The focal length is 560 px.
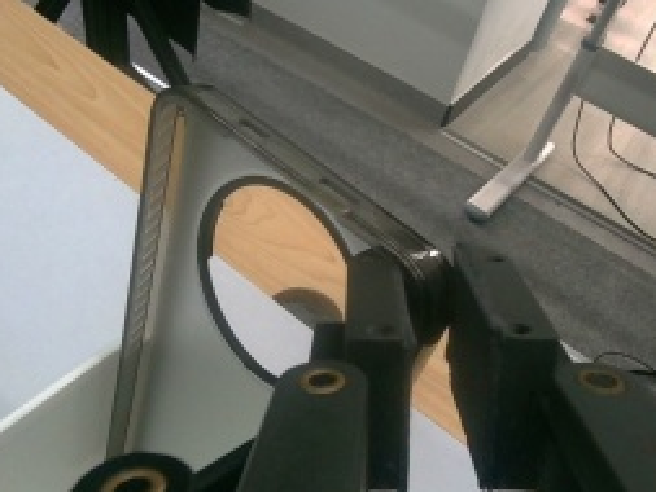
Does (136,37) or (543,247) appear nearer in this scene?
(543,247)

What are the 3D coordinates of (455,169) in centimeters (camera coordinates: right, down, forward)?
(37.2, -22.2, 162.2)

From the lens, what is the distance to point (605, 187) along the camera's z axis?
168.9 centimetres

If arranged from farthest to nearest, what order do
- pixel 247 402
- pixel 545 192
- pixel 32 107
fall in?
pixel 545 192, pixel 32 107, pixel 247 402

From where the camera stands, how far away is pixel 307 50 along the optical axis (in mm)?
1892

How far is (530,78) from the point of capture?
214.0cm

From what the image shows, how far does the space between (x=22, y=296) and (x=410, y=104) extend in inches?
63.04

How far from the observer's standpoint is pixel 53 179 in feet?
1.195

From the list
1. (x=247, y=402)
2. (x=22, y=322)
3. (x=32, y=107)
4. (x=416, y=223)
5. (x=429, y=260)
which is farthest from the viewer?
(x=416, y=223)

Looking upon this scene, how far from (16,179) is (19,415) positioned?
0.784 ft

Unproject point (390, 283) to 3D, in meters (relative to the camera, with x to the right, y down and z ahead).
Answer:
(0.010, 0.006, 0.093)

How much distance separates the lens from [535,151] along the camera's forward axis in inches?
63.78

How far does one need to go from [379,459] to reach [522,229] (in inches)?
59.47

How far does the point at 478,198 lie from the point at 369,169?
11.97 inches

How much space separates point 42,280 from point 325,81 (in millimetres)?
1598

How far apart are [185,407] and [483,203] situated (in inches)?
54.32

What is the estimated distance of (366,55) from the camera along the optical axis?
1.785 metres

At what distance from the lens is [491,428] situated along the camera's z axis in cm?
7.6

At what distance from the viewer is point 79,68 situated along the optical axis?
0.493 metres

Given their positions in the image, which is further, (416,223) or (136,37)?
(136,37)

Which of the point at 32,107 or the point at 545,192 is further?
the point at 545,192

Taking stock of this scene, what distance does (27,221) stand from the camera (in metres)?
0.337

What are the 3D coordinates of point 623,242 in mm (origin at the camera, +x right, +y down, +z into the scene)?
(846, -12, 1547)
